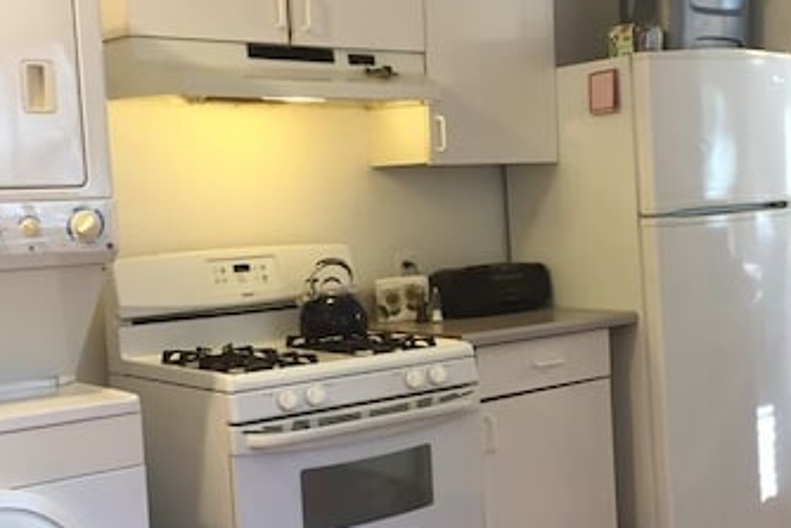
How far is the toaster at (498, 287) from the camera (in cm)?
408.2
